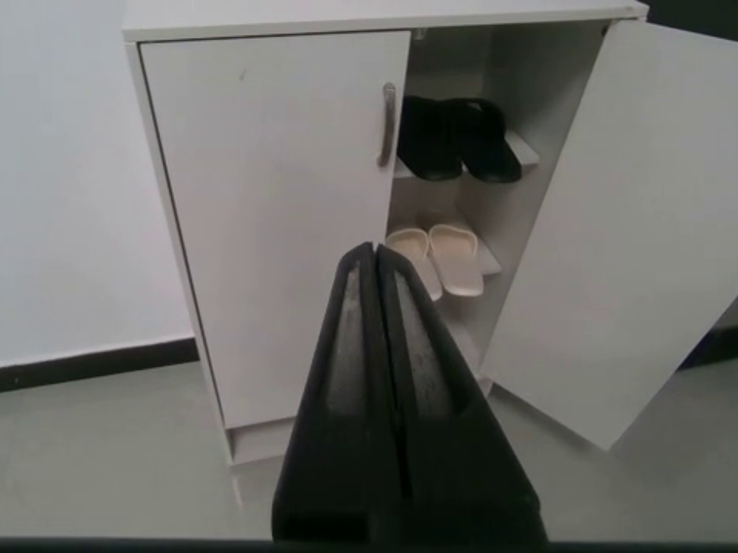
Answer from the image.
Q1. Depth to the spot at pixel (179, 66), please. Answer in cm.
A1. Approx. 41.3 cm.

Q2. How much farther from the viewer is the spot at pixel (640, 421) than the spot at pixel (700, 46) in cm?
A2. Approx. 57.7 cm.

Q3. What's the straight distance from the spot at pixel (641, 277) over to the spot at pixel (569, 223) in cm?
A3. Approx. 10.7 cm.

Q4. Range to the spot at pixel (386, 48) in cm?
A4. Approx. 46.1 cm.

Q5. How far back from the lens is the spot at pixel (569, 223) in cm?
A5. Approx. 67.3 cm.

Q6. What's the distance to the spot at pixel (641, 277) from the camera position in cm?
A6. Approx. 64.8 cm.

Q7. What's the distance from my viewpoint to the spot at pixel (438, 145) in cm?
A7. Approx. 67.1 cm.

